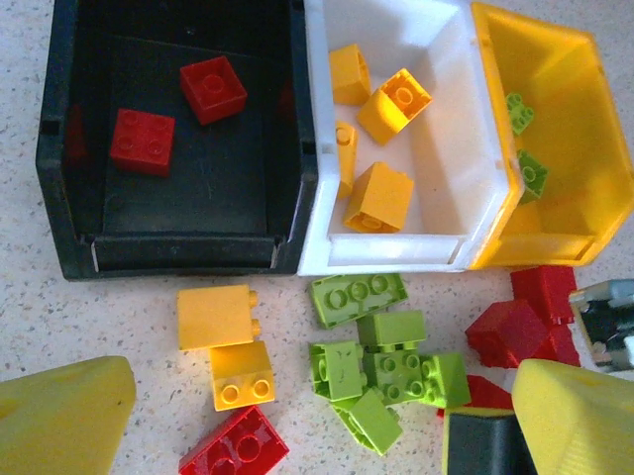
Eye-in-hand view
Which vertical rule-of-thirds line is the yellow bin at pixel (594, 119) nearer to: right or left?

right

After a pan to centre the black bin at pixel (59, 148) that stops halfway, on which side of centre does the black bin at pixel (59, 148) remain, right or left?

left

